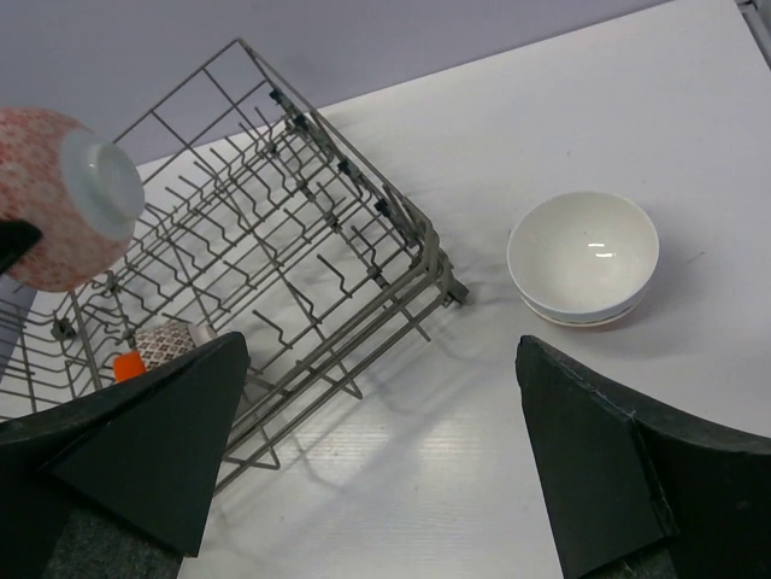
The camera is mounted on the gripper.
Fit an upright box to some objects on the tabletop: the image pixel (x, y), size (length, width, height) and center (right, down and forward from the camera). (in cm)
white bowl: [587, 258]; [11.9, 11.5, 9.7]; [17.6, -1.3, 41.7] cm

